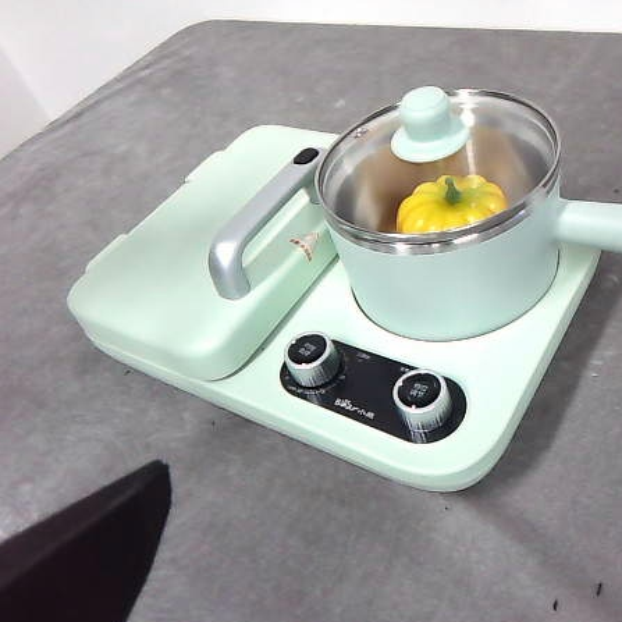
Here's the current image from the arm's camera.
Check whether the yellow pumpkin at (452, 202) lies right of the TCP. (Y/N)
Y
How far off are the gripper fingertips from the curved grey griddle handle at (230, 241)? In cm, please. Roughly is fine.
roughly 34 cm
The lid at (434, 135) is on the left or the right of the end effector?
right
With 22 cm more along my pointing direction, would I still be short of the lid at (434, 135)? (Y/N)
Y
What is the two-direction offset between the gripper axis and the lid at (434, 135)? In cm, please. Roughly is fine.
2 cm to the right; 4 cm up
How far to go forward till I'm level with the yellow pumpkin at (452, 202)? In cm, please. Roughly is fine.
roughly 33 cm
